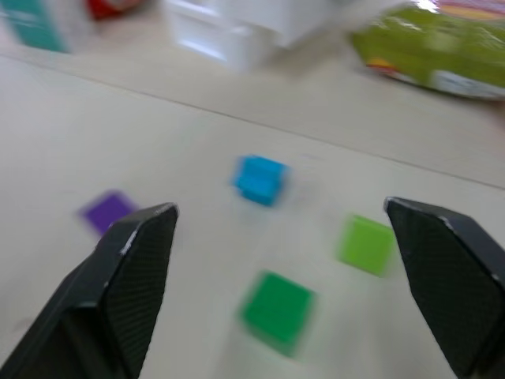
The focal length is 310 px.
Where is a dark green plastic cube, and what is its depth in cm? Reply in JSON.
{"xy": [276, 308], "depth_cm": 14.8}
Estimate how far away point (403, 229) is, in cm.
9.1
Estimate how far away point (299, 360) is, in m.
0.15
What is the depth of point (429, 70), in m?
0.29
